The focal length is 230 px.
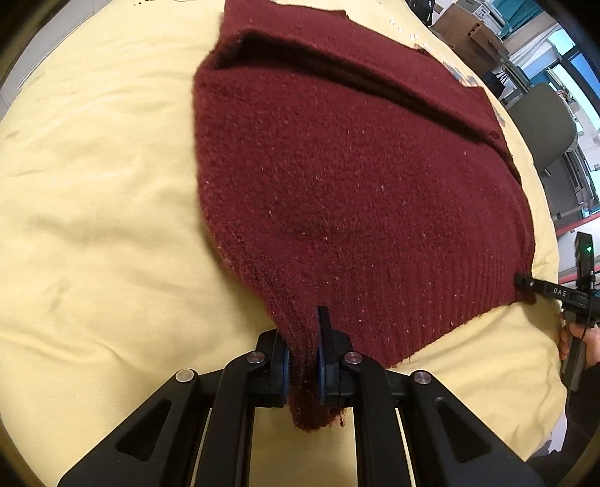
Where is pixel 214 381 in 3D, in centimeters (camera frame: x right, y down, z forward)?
(-3.0, 4.3, 6.5)

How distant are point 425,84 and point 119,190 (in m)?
0.292

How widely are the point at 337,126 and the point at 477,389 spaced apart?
257 millimetres

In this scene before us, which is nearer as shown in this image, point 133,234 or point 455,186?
point 133,234

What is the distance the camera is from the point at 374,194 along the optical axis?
0.420 ft

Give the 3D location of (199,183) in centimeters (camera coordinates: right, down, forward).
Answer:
(-5.9, -4.0, 11.8)

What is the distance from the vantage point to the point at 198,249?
0.117 metres

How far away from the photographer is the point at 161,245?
0.368 feet

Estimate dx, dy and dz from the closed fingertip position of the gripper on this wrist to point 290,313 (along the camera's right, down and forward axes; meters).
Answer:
(-0.005, -0.009, -0.034)

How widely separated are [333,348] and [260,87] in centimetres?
16.5

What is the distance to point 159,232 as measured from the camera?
4.45 inches

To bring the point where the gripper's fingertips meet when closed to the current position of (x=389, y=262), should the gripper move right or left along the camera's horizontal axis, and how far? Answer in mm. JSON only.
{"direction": "right", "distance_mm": 47}

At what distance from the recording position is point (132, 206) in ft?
0.366

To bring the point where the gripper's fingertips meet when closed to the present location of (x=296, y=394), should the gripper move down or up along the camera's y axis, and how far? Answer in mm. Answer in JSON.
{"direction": "down", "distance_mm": 27}

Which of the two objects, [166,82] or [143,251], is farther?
[166,82]

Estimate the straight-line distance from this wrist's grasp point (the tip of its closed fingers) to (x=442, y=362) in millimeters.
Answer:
117

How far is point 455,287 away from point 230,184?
0.150 meters

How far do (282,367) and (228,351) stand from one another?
51 millimetres

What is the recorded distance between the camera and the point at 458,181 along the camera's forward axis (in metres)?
0.151

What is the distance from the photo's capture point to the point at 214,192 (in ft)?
0.369

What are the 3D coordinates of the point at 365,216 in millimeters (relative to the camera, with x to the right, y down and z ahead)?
(34, -20, 123)

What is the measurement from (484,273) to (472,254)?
20mm

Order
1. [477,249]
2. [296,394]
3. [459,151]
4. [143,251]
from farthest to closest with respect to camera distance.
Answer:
1. [459,151]
2. [477,249]
3. [143,251]
4. [296,394]

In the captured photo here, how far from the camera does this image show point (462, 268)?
12.8 centimetres

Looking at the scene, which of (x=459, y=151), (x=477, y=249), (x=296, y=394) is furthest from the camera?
(x=459, y=151)

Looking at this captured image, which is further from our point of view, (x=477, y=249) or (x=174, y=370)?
(x=477, y=249)

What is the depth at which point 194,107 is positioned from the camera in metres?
0.127
